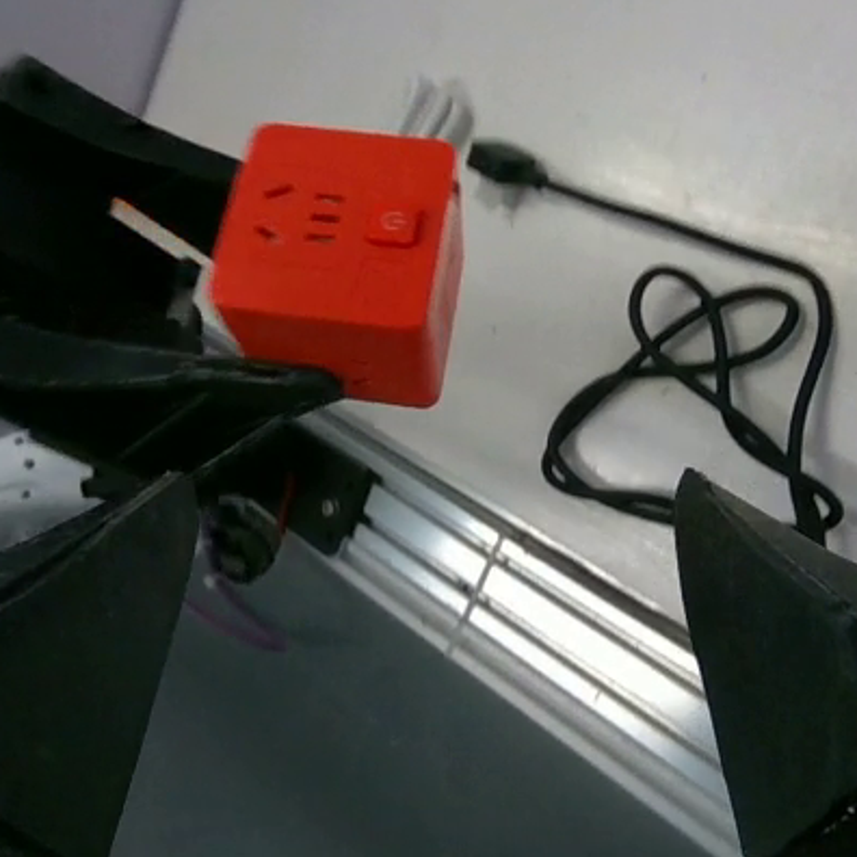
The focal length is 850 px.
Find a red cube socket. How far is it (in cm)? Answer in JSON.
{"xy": [340, 241], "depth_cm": 22.4}
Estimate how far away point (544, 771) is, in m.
0.503
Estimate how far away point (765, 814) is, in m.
0.103
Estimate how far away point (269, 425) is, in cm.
26.3
